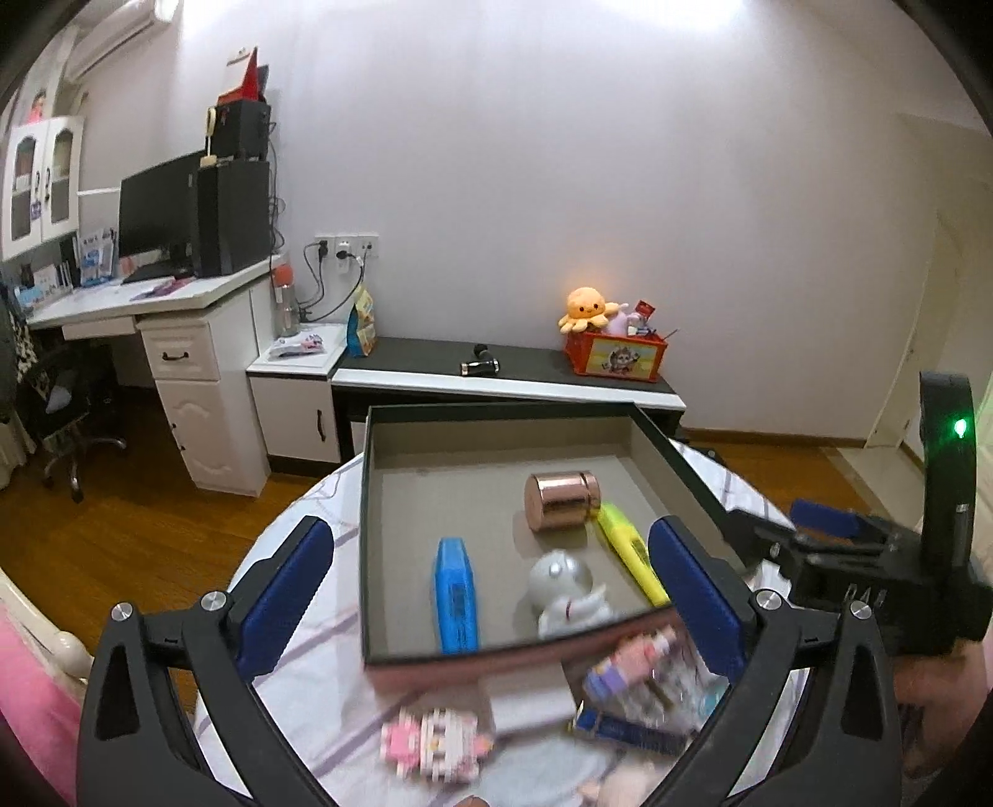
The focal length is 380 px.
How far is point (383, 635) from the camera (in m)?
0.209
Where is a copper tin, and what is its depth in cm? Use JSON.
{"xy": [561, 499], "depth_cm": 28.4}
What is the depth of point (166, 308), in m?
0.748
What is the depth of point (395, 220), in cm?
118.7
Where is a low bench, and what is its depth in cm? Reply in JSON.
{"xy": [509, 378], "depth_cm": 120.3}
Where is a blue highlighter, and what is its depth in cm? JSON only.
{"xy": [457, 599], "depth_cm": 22.7}
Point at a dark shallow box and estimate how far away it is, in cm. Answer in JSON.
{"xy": [496, 435], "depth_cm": 37.8}
